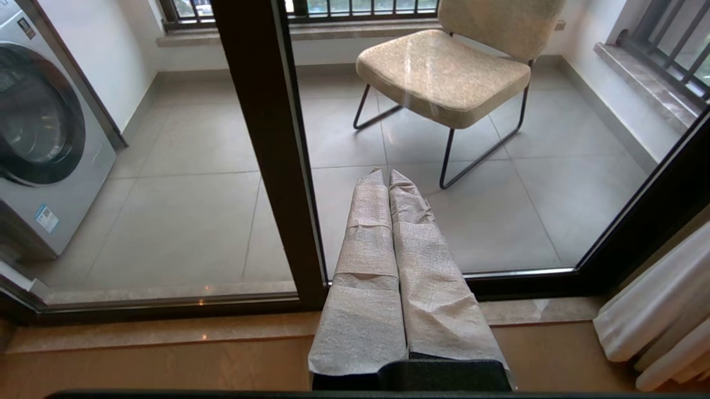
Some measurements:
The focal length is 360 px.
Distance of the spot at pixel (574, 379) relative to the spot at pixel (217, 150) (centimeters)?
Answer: around 161.8 centimeters
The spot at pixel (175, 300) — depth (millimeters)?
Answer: around 1177 millimeters
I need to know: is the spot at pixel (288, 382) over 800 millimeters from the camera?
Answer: yes
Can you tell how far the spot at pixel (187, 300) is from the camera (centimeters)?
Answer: around 117.2 centimeters
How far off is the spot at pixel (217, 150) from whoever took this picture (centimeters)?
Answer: around 167.6 centimeters
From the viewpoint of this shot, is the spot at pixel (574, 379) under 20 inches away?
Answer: no
